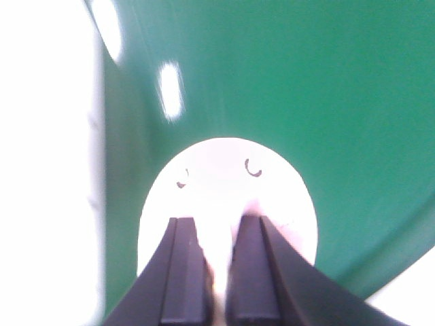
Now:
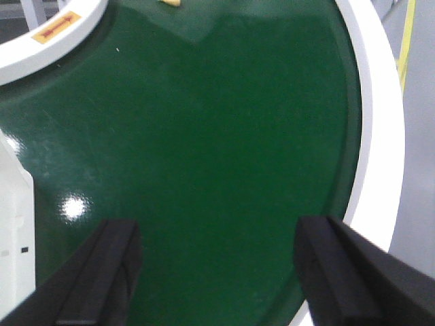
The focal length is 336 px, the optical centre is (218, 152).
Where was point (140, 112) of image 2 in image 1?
out of view
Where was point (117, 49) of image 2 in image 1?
out of view
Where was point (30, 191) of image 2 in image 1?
[96, 49]
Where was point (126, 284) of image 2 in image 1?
on the gripper
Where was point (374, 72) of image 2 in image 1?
out of view
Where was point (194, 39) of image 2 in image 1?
out of view
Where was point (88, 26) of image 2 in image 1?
out of view
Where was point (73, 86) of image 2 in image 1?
out of view
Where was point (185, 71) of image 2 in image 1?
out of view
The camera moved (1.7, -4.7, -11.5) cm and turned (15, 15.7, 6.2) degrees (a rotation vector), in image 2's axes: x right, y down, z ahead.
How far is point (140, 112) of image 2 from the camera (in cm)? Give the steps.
Same point in image 1: out of view, so can't triangulate
Estimated depth ≈ 51.3 cm
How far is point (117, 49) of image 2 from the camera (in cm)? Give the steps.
Same point in image 1: out of view, so can't triangulate
Estimated depth ≈ 57.2 cm
